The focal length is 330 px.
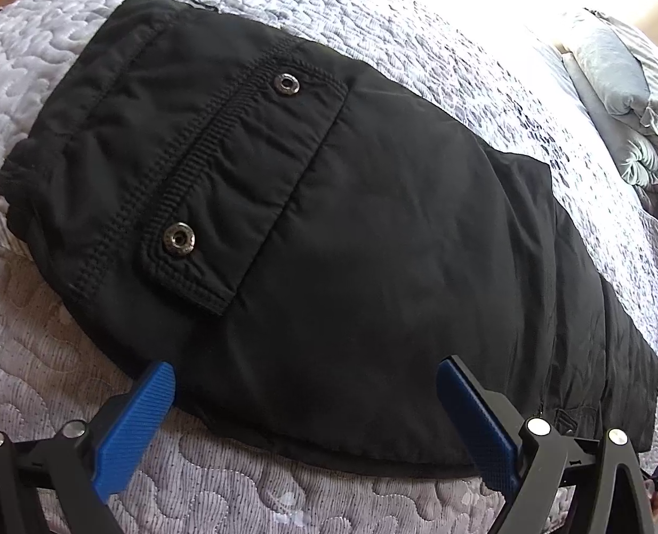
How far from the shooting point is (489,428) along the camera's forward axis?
7.3cm

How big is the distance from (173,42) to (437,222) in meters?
0.154

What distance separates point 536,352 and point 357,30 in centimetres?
33.2

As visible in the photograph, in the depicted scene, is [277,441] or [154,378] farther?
[277,441]

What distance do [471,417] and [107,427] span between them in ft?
0.334

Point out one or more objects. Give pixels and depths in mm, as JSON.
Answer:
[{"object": "bed", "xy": [253, 516], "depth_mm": 118}, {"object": "pants", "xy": [332, 223], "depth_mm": 127}]

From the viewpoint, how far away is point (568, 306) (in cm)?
22.0

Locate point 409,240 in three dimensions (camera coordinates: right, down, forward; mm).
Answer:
(36, -12, 142)

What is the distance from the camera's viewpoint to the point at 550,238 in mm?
213

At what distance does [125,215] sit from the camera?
0.098 metres

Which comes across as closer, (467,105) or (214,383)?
(214,383)

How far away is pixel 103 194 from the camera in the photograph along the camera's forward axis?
0.305 ft

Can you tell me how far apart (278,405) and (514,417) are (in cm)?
8.3

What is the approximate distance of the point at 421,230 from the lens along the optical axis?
146 mm

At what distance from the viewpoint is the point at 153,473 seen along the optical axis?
10.7 centimetres

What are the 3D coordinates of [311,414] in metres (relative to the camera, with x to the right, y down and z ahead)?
(-0.006, 0.059, 0.119)

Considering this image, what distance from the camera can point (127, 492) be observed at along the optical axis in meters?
0.097

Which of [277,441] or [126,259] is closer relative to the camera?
[126,259]
